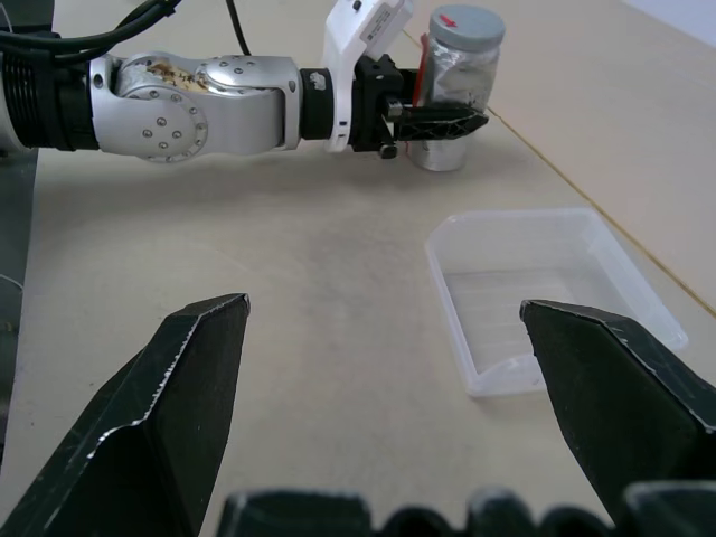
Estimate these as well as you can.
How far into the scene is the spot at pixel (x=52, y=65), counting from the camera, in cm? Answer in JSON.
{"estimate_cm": 23.7}

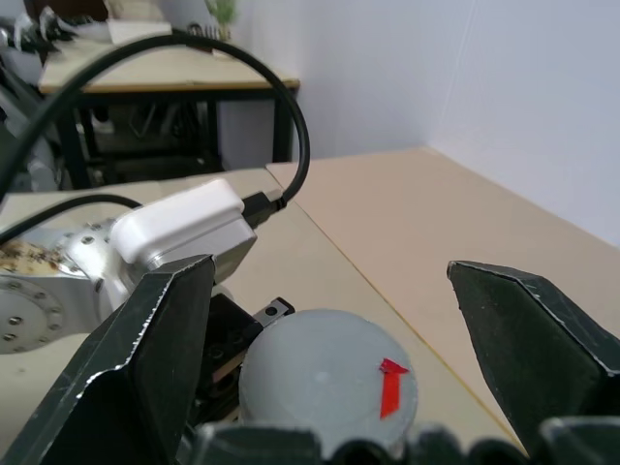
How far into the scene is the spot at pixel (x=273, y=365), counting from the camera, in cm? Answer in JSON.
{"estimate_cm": 10.3}

